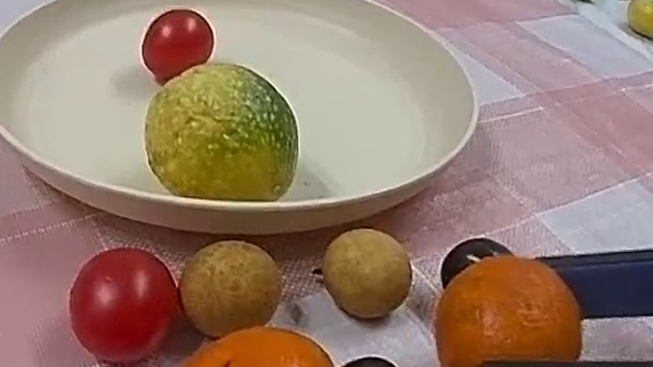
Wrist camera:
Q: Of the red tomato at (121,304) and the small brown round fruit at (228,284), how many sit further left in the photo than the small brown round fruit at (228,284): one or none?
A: one
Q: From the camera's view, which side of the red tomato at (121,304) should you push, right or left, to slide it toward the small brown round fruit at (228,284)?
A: left
